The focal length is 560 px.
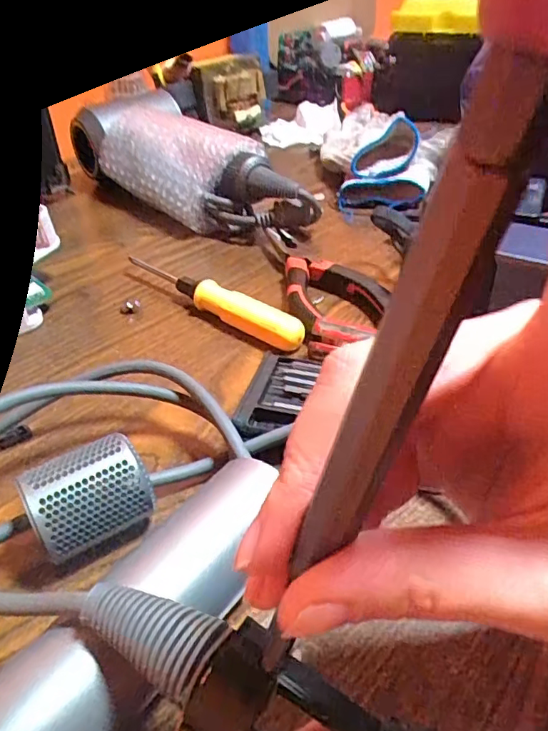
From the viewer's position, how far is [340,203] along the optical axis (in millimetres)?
503

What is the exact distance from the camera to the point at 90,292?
15.59 inches

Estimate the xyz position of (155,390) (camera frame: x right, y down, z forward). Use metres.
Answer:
(-0.057, 0.012, 0.267)

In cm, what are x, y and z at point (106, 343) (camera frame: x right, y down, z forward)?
(-10.4, -1.4, 34.6)

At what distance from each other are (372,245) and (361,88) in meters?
0.51

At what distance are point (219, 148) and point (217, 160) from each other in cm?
1.2

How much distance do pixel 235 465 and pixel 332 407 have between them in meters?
0.12

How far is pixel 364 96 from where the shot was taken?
85.3cm

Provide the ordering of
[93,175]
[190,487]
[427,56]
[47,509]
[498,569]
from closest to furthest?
1. [498,569]
2. [47,509]
3. [190,487]
4. [93,175]
5. [427,56]

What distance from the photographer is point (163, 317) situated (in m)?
0.37

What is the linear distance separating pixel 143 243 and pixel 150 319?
11.3 cm

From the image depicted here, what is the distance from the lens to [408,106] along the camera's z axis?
854mm

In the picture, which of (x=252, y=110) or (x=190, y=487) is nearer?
(x=190, y=487)

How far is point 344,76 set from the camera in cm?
79.8

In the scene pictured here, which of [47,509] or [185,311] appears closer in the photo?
[47,509]

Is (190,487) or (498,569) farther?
(190,487)

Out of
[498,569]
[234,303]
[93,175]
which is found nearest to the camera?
[498,569]

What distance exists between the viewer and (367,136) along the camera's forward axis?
0.63 meters

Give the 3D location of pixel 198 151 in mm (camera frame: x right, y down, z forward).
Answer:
(-62, -175, 456)

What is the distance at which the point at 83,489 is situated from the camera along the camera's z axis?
212 mm

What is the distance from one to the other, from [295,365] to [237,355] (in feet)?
0.15

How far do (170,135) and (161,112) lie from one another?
43 millimetres

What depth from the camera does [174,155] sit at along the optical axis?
466 mm
